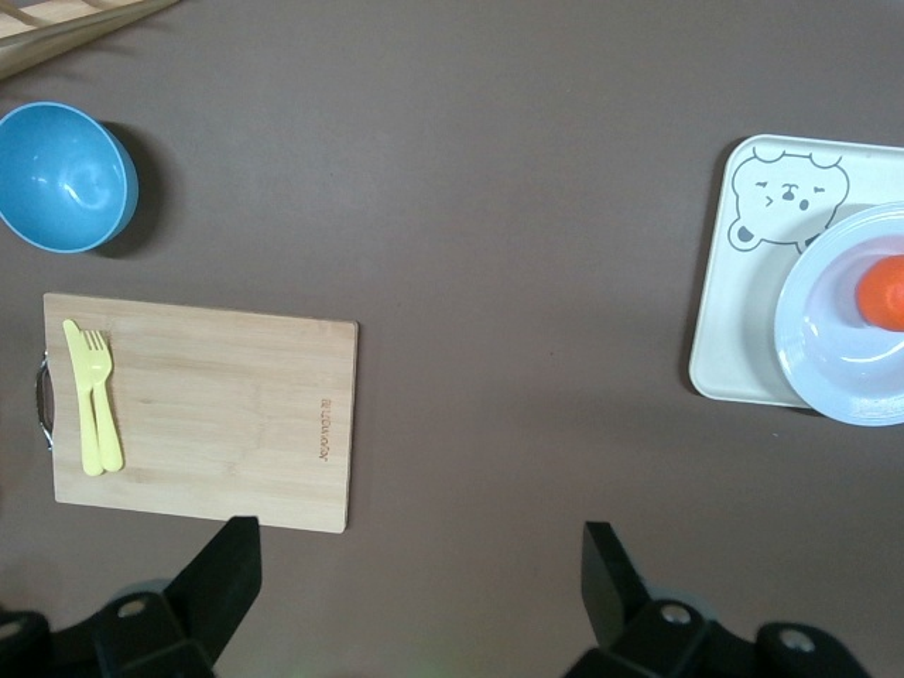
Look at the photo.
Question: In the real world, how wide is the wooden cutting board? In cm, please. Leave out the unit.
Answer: 32.4

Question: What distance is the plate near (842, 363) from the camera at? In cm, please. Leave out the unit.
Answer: 57.1

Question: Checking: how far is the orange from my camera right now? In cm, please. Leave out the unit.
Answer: 52.5

